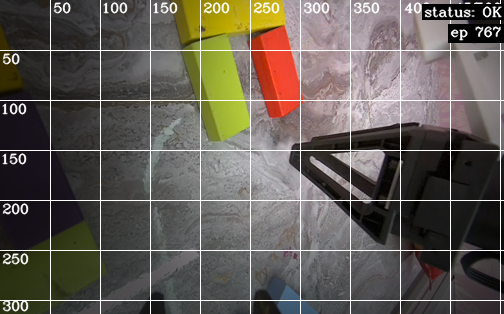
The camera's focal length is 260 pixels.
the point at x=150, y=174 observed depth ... 15 centimeters
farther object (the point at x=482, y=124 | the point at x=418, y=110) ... the point at x=418, y=110
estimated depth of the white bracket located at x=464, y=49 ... 16 centimeters
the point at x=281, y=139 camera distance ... 23 centimeters
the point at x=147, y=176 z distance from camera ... 15 centimeters
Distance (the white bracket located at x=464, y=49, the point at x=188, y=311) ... 22 centimeters
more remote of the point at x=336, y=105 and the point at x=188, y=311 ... the point at x=336, y=105
